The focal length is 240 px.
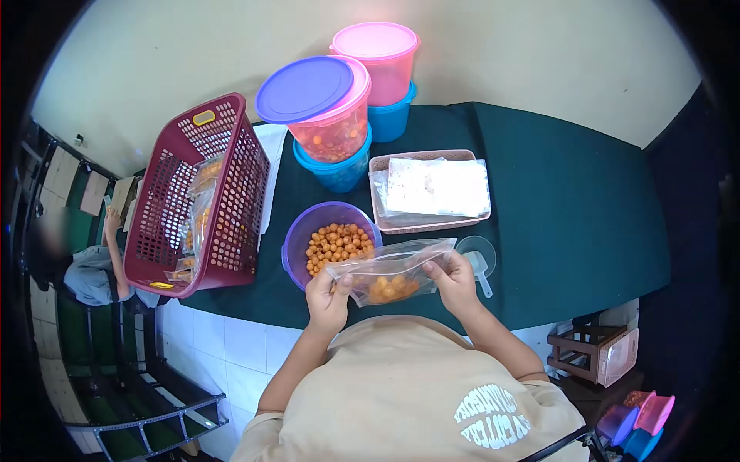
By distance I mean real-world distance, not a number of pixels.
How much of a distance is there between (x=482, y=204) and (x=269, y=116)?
56.1cm

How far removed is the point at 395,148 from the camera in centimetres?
79.9

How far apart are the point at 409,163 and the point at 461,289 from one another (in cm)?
44.7

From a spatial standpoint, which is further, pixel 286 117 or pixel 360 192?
pixel 360 192

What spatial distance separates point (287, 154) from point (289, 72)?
0.400m

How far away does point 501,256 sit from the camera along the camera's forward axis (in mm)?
605

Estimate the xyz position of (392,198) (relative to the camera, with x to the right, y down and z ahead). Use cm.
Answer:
(5.1, -9.8, 63.0)

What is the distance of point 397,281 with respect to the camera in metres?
0.376

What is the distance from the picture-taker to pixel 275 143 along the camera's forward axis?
806mm

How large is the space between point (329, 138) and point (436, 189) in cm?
32.1

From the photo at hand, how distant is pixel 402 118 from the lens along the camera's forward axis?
691mm

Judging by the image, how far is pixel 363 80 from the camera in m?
0.387

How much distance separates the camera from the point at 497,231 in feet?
2.048

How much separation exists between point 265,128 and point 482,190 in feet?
2.743

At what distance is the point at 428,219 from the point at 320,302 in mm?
438

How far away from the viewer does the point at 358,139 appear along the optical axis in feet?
1.702

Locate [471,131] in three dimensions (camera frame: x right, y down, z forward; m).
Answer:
(0.336, -0.359, 0.714)

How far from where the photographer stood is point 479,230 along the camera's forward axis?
2.090ft

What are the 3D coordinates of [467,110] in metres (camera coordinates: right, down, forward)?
(0.347, -0.460, 0.742)
